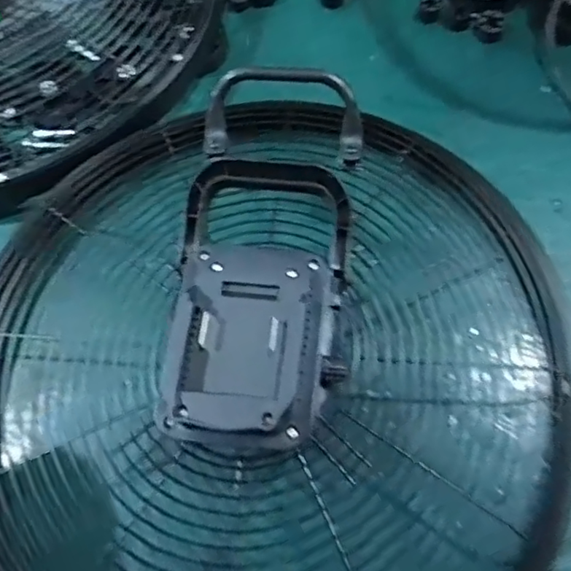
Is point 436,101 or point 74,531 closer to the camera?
point 74,531

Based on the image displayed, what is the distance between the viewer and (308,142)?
0.42 m

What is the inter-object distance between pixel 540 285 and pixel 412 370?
0.405 feet

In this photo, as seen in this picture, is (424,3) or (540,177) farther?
(424,3)

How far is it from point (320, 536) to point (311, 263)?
187mm

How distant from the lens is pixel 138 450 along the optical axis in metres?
0.42

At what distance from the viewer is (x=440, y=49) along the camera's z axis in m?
0.52

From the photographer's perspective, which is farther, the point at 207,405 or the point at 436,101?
the point at 436,101

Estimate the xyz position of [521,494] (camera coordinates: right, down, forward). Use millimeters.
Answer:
(164, 144, 385)

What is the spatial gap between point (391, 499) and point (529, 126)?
334 mm

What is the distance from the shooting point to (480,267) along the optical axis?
0.44m

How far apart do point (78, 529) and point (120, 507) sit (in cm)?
2.7

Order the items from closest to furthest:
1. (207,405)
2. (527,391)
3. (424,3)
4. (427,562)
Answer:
(207,405), (427,562), (527,391), (424,3)

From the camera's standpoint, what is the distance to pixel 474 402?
0.41 metres

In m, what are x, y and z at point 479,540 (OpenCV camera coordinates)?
(0.129, 0.167, 0.372)

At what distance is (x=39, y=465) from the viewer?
0.41m

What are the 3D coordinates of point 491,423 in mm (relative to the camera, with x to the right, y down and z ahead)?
(152, 101, 407)

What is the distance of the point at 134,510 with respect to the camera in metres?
0.41

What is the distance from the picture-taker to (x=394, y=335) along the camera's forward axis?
43.7cm

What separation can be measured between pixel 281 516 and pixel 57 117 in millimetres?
386

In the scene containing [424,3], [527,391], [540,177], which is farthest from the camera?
[424,3]

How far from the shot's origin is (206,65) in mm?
525

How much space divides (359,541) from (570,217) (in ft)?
0.98
